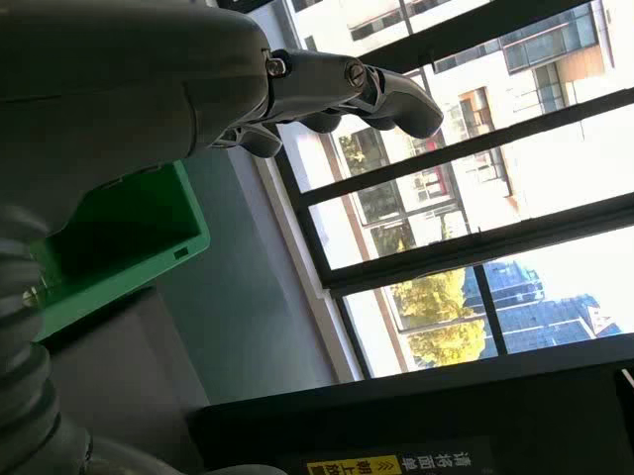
> Does the spot at (x=360, y=434) or the spot at (x=570, y=178) sit farther from the camera?
A. the spot at (x=360, y=434)
B. the spot at (x=570, y=178)
B. the spot at (x=570, y=178)
> Tell me how far into the scene the spot at (x=440, y=177) sits, measured from the camera.
A. 9.5 feet
B. 13.4 feet
A. 9.5 feet
> How far off is the spot at (x=456, y=160) from whoever took this picture?
A. 4.4 feet
B. 9.2 feet
B. 9.2 feet
> From this vantage point, how far off is the spot at (x=561, y=177)?
A. 14.9 feet
B. 3.0 feet
C. 8.7 feet
D. 5.1 feet
C. 8.7 feet
> Camera-to-spot at (x=465, y=337) range?
A. 10.6 feet
B. 6.7 feet
A. 10.6 feet
> From where this photo was taken, how far away is the spot at (x=426, y=215)?
A. 9.7 feet
B. 15.0 feet
C. 6.3 feet
D. 23.1 feet
A. 9.7 feet
> In three-dimensional space, how far apart are the spot at (x=570, y=178) and the spot at (x=426, y=215)?
A. 3.0 feet
B. 1.5 feet
C. 2.1 feet
A. 3.0 feet
